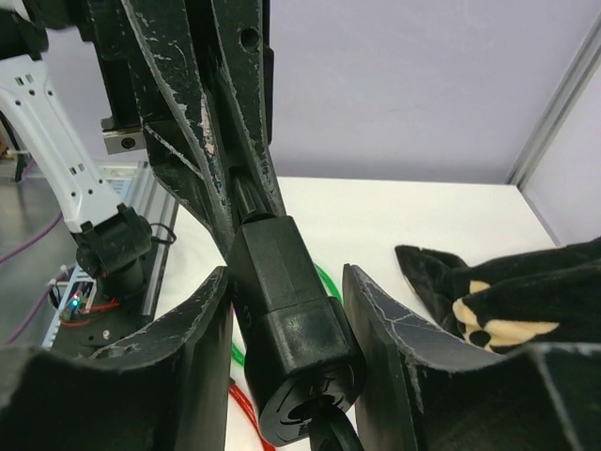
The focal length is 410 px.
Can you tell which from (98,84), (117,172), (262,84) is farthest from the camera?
(117,172)

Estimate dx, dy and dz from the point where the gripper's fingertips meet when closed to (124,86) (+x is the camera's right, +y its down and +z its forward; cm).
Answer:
(-7.2, -7.6, 2.1)

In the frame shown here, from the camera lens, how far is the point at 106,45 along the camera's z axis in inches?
5.79

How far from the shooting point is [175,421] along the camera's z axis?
0.217ft

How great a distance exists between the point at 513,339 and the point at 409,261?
0.24m

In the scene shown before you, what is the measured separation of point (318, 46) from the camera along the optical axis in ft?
2.23

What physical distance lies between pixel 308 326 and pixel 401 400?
3.3cm

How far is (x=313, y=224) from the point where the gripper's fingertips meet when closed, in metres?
0.58

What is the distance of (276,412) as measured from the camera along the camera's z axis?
0.10 metres

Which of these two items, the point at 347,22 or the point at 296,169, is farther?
the point at 296,169

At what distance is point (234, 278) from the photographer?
12.3 cm

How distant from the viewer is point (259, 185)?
139mm

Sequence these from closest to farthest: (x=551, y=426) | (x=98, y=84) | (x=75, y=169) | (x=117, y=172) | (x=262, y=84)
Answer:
1. (x=551, y=426)
2. (x=262, y=84)
3. (x=75, y=169)
4. (x=98, y=84)
5. (x=117, y=172)

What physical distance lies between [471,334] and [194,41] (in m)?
0.49

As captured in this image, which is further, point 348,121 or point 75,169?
point 348,121

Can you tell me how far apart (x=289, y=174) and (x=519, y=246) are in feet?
1.52

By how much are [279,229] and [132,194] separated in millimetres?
695

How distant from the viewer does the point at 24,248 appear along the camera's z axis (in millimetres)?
634

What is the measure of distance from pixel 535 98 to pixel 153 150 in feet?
2.65

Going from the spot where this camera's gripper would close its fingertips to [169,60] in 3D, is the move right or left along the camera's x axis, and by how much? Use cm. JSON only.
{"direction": "left", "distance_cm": 4.0}

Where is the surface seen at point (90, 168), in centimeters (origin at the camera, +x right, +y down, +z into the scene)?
(-24.7, -6.7, 47.3)

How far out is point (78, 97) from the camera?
71.7 centimetres

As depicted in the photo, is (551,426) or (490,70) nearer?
(551,426)

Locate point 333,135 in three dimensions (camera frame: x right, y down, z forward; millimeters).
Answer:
(66, -177, 804)

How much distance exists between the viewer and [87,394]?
4.5cm

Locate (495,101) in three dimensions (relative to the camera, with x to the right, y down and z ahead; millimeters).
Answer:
(369, -236, 768)

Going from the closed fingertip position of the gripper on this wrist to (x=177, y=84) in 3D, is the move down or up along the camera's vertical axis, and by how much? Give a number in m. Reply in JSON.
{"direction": "up", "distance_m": 0.064}
